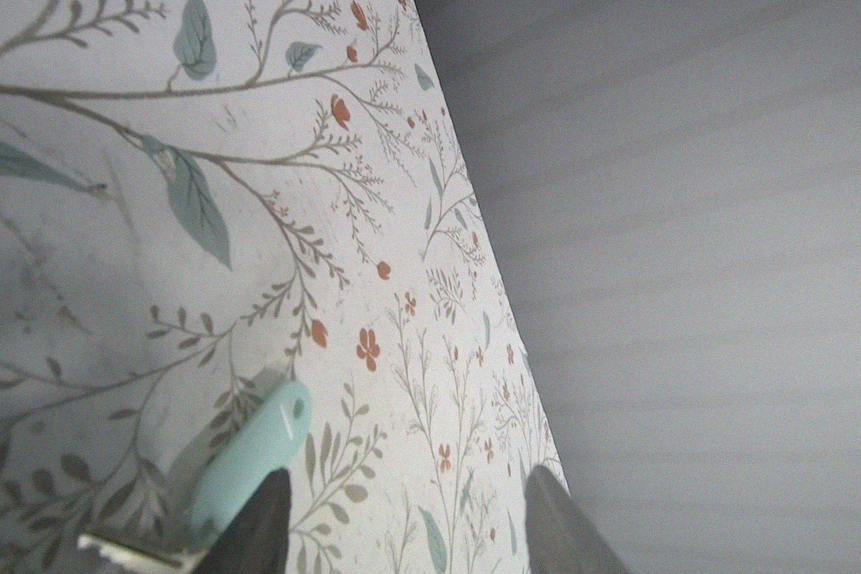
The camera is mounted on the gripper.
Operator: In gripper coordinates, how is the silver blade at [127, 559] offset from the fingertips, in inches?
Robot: left 2.3, then down 0.4, then back 0.3
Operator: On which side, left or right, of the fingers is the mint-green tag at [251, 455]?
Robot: left
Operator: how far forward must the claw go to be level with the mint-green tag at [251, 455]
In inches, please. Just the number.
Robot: 0.8
